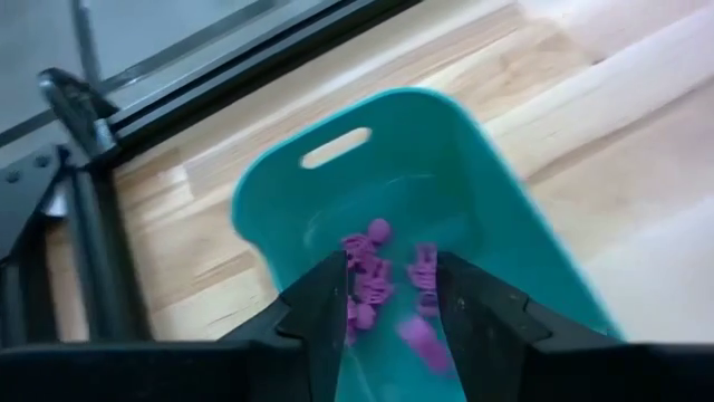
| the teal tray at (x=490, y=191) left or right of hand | Right |
